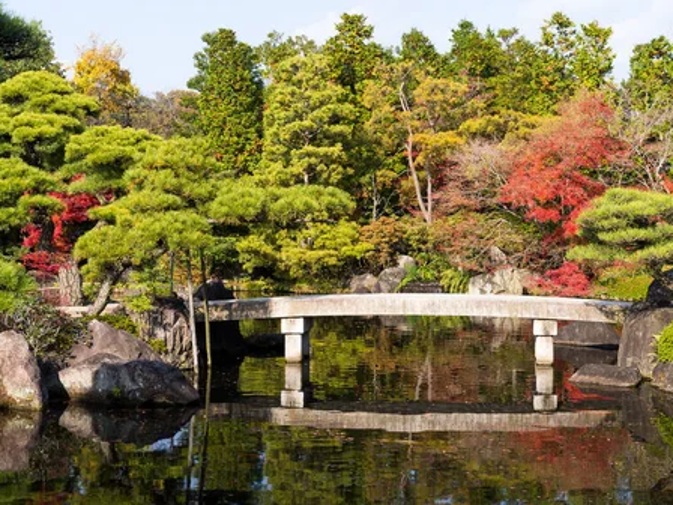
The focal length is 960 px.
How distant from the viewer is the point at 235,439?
17.6 metres

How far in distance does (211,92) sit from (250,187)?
26.6 metres

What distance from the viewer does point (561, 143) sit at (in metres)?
34.0

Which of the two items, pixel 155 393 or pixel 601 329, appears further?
pixel 601 329

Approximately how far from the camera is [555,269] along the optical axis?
35907 millimetres

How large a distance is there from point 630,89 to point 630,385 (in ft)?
63.9

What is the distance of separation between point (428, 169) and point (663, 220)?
2071cm

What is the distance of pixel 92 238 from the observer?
23.0m

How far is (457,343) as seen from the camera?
30282 mm

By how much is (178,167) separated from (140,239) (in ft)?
6.73

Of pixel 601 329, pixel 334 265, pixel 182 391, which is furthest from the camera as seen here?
pixel 334 265

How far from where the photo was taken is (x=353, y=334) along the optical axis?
32905 mm

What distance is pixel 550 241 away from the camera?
3697cm

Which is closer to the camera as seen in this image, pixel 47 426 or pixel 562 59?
pixel 47 426

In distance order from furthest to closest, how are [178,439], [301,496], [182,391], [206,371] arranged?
1. [206,371]
2. [182,391]
3. [178,439]
4. [301,496]

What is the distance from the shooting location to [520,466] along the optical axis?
15543 mm

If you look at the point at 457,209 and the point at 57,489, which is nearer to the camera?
the point at 57,489

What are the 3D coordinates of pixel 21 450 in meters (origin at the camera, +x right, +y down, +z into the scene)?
(-5.42, 3.40, 16.80)

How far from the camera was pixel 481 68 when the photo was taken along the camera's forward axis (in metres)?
49.9

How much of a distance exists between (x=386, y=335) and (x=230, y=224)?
9836 mm

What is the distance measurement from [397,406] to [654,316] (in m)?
7.30

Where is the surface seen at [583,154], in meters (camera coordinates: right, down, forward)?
(8.82, -3.51, 34.14)

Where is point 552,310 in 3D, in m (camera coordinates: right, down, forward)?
(5.61, 1.51, 24.92)
